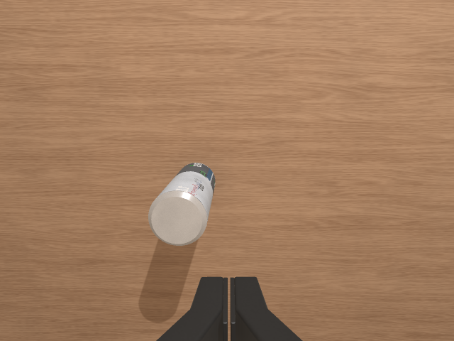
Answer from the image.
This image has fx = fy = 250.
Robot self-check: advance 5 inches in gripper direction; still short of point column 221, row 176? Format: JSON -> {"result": true}
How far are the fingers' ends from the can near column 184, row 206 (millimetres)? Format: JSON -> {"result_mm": 121}
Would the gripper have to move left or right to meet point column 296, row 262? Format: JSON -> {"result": "right"}
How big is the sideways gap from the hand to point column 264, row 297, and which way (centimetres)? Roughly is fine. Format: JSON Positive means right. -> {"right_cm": 6}
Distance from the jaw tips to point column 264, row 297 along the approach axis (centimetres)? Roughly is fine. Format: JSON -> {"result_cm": 24}
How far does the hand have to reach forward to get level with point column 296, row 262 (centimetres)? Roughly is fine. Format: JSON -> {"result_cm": 24}
